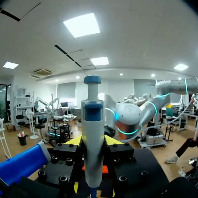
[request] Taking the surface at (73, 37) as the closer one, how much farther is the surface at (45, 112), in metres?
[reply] Depth difference is 1.37 meters.
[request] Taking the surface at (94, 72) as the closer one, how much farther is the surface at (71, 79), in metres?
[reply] Depth difference is 0.78 meters.
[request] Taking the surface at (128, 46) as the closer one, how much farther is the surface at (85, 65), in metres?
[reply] Depth difference is 1.35 meters.
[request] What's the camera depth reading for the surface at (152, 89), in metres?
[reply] 4.84 meters, roughly.
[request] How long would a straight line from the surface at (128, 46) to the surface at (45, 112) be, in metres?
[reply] About 3.67 meters, straight-line.
